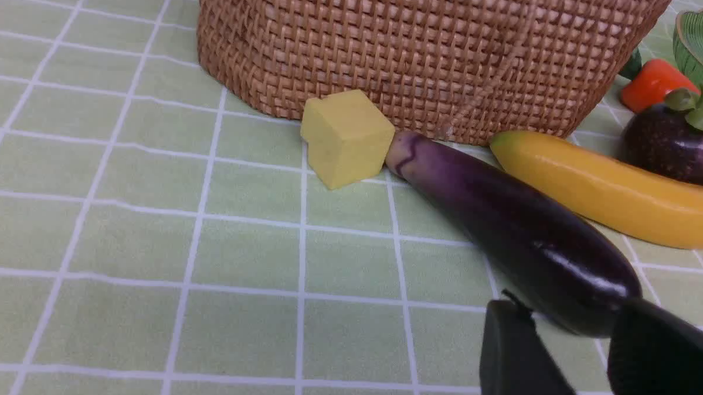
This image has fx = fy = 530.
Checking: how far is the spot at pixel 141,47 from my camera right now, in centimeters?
~33cm.

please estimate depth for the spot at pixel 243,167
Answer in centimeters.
~28cm.

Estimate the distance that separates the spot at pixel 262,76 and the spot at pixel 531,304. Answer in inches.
~7in.

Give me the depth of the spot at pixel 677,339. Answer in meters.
~0.10m.

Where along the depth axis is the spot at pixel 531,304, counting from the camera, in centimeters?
~26cm.

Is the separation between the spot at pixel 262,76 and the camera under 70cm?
Yep.

